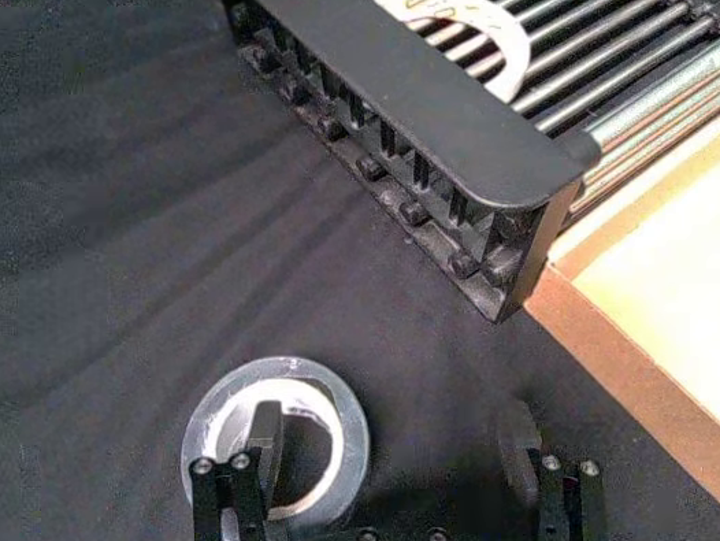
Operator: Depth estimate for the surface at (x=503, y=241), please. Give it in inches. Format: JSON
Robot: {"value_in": 7.1}
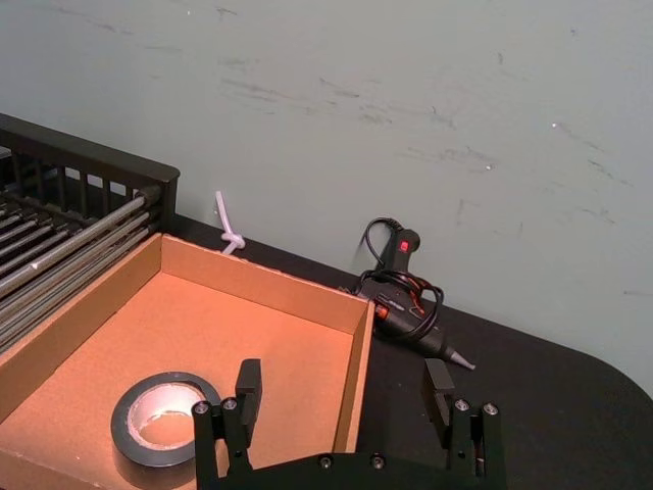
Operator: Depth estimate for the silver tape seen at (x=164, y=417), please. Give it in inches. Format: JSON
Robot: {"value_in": 9.8}
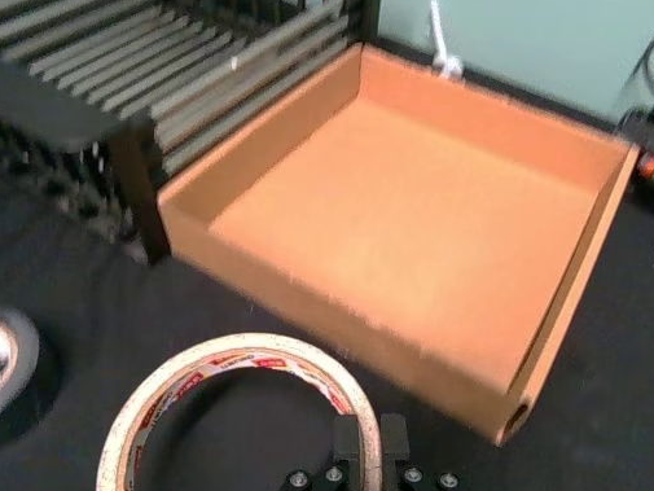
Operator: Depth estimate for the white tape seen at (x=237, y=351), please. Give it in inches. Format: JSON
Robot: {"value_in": 7.4}
